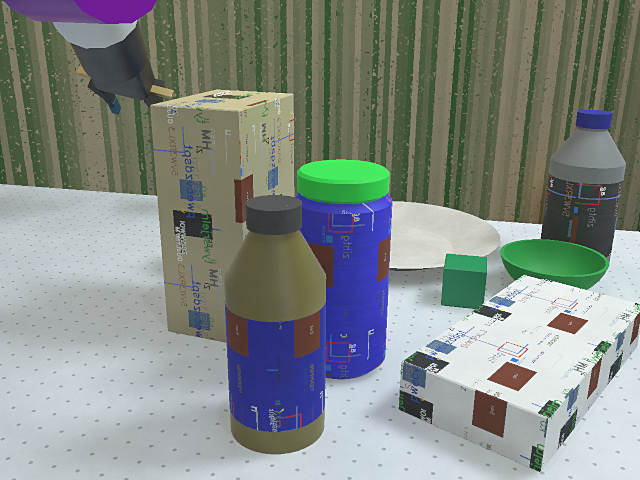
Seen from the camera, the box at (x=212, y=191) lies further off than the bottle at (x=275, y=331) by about 4.3 in.
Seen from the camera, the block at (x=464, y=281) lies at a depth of 21.3 in.
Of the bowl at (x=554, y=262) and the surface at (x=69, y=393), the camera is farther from the bowl at (x=554, y=262).
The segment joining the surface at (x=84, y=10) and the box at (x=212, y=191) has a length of 7.2 in.
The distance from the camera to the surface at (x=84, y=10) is 19.7 in.
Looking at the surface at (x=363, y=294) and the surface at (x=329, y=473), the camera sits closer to the surface at (x=329, y=473).
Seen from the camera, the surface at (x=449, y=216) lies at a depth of 29.0 in.
